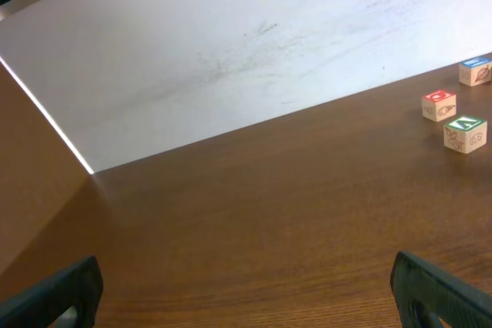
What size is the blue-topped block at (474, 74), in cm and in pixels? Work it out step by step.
True size ≈ 4.1 cm
Edge pixels: (474, 86), (476, 59)
Apparent size = sqrt((476 - 474)^2 + (86 - 59)^2) = 27 px
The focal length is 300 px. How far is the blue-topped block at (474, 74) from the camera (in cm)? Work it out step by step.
Distance from the camera = focal length * true size / apparent size = 300 * 4.1 / 27 = 45.6 cm
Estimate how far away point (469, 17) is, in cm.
50.1
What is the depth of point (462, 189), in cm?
29.8
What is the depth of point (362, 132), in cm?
45.6
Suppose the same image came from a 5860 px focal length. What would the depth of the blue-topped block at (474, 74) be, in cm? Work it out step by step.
Distance from the camera = focal length * true size / apparent size = 5860 * 4.1 / 27 = 889.9 cm
